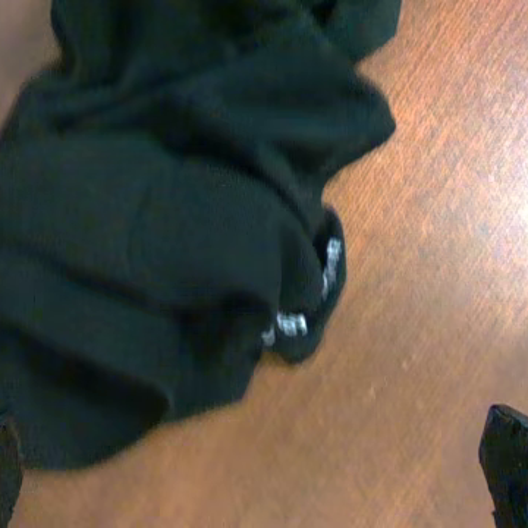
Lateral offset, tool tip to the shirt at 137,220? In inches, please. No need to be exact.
2 inches left or so.
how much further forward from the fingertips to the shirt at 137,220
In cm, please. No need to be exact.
15 centimetres along the approach axis.
